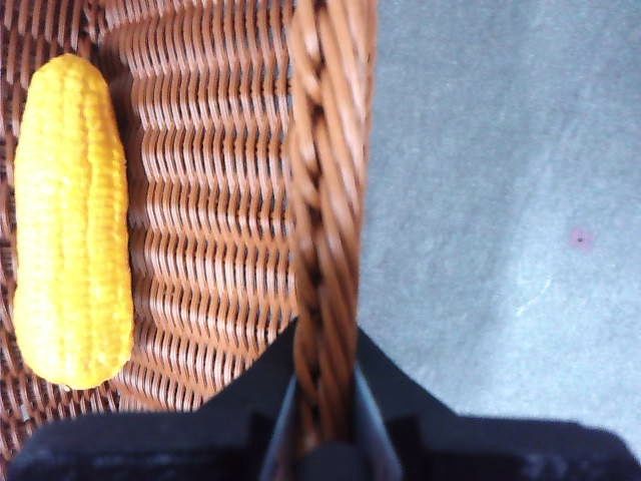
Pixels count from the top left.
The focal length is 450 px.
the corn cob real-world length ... 6in
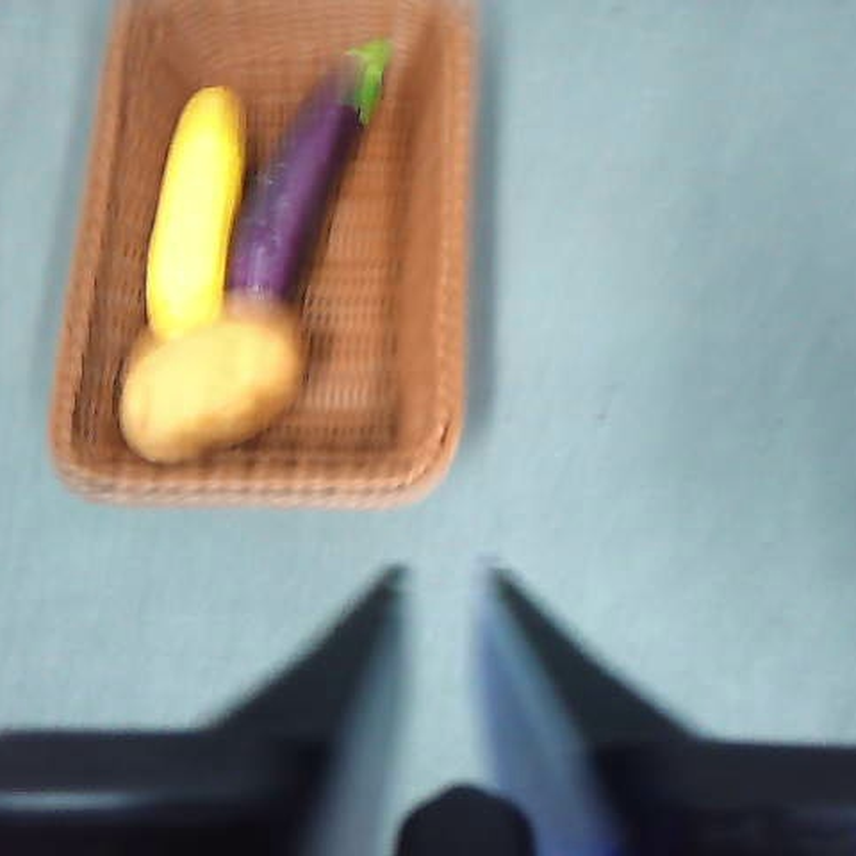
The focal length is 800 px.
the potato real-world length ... 4in
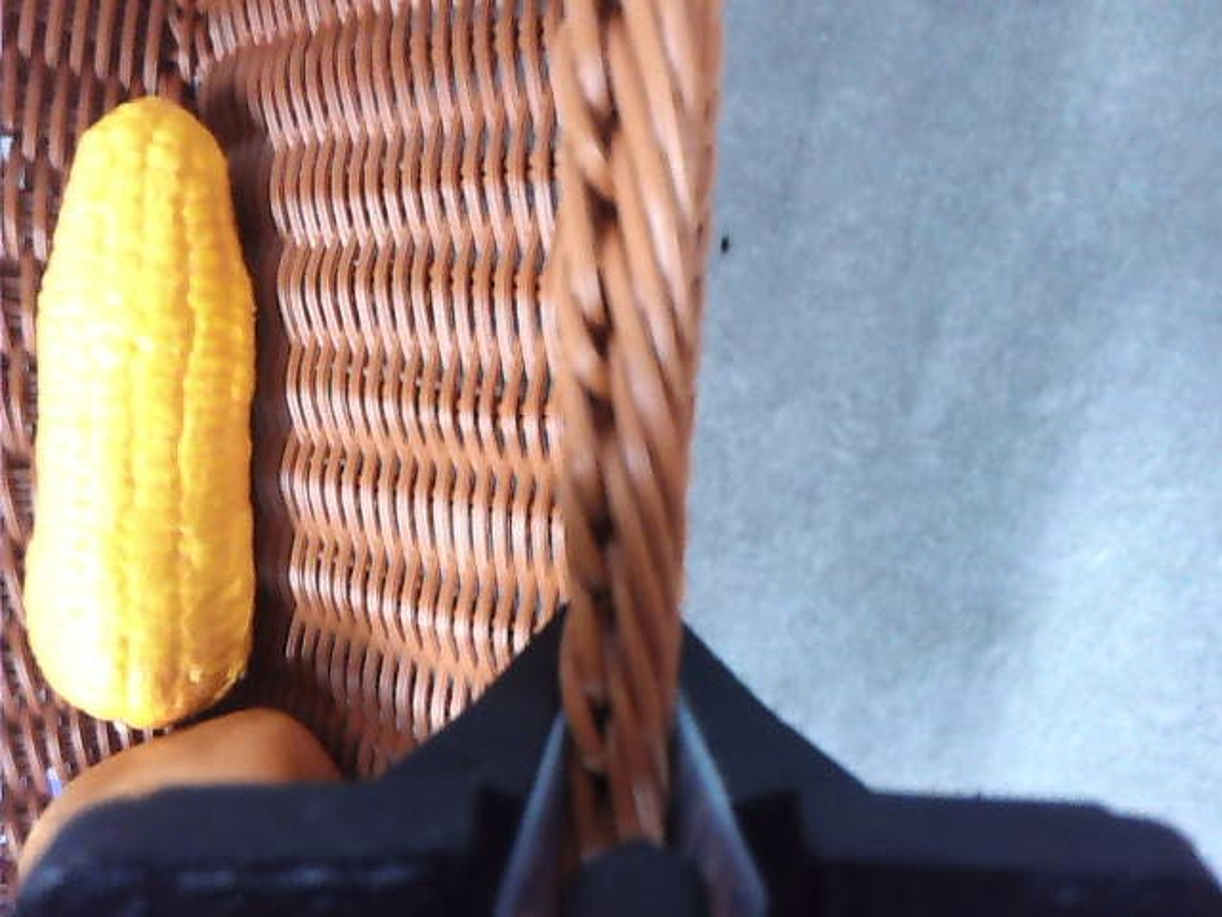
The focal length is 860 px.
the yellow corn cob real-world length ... 6in
